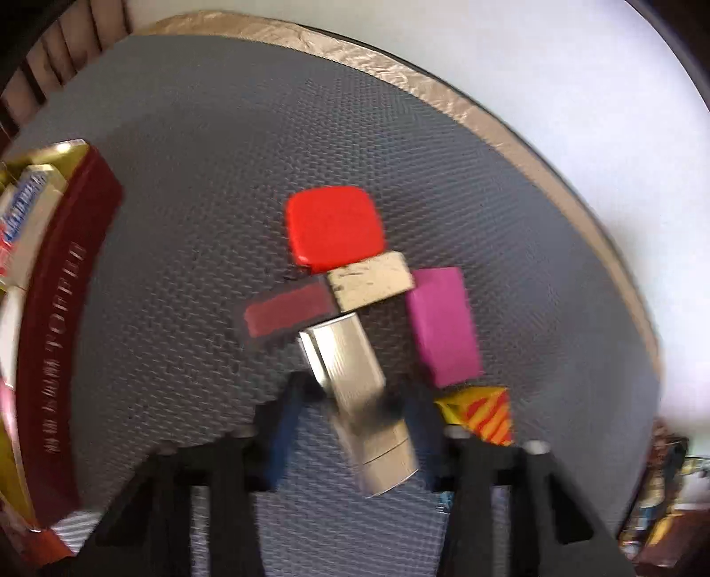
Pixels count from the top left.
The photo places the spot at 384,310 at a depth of 128 millimetres.
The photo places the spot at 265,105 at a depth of 142 millimetres.
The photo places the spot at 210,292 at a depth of 112 millimetres.
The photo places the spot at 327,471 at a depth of 106 millimetres.
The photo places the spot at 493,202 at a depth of 163 millimetres.
